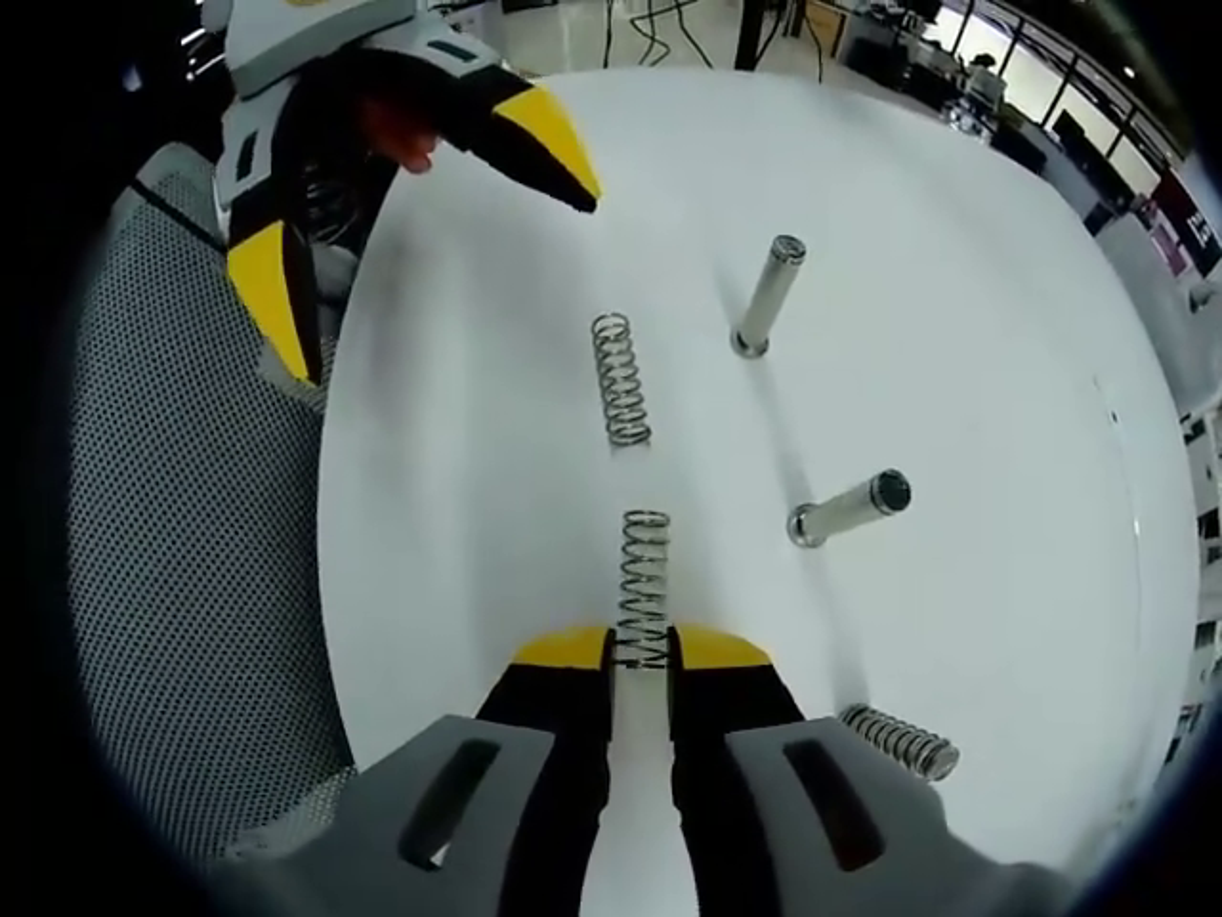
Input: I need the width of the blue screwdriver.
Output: not visible
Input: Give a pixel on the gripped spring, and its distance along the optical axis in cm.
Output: (644, 554), 13.8 centimeters
